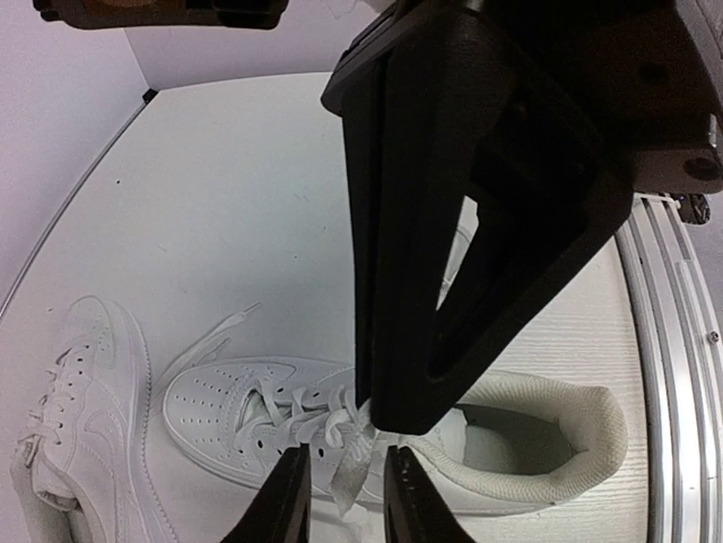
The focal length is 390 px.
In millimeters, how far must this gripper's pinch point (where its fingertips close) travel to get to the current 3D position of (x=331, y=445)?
75

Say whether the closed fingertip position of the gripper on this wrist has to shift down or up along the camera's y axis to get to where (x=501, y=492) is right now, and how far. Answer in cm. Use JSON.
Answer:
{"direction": "down", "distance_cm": 5.1}

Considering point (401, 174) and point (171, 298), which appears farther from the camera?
point (171, 298)

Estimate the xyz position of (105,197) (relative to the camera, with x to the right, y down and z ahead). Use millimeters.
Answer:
(-347, -94, 460)

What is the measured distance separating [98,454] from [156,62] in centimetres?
70.9

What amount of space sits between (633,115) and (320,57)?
61.9cm

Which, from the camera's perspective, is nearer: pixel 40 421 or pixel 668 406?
pixel 40 421

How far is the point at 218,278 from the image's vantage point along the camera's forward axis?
1.153 ft

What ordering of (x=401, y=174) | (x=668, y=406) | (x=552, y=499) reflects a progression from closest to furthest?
(x=401, y=174), (x=552, y=499), (x=668, y=406)

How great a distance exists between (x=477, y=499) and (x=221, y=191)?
397 mm

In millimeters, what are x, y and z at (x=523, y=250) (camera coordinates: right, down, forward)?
(40, -3, 84)

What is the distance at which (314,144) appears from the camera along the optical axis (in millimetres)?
454

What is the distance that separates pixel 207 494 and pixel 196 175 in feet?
1.203

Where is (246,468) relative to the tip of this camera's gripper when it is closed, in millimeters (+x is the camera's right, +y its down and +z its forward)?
(-61, 66, 102)

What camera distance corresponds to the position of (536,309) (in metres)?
0.078

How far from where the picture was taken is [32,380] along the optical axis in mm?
304

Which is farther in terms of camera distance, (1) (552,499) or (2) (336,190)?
(2) (336,190)

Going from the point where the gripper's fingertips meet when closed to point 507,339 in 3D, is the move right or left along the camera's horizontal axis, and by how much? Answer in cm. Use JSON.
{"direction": "right", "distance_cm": 3.4}

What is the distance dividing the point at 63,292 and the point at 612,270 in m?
0.592

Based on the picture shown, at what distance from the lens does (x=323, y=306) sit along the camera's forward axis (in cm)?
32.2

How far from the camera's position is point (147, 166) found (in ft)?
1.593

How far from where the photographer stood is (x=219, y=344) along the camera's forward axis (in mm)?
311

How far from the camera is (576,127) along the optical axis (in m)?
0.063

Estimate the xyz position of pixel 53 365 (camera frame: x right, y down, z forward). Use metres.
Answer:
(-0.234, 0.080, 0.232)

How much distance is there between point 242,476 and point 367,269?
19.7 cm

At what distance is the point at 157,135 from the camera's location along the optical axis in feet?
1.748

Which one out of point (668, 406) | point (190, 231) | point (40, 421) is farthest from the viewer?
point (190, 231)
